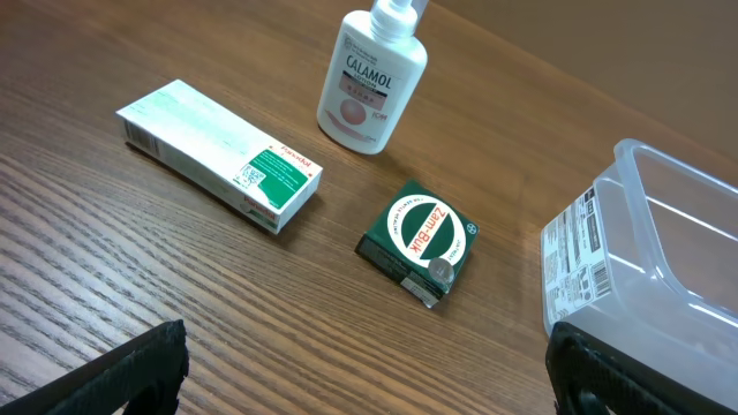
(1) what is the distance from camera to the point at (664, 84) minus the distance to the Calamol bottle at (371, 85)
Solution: ~26.9 centimetres
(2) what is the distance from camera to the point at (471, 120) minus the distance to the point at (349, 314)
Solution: ~16.7 centimetres
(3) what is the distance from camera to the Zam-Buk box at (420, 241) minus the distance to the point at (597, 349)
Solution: ~16.5 centimetres
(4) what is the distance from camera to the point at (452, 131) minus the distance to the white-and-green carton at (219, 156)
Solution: ~14.2 centimetres
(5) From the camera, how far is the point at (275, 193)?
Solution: ~22.3 centimetres
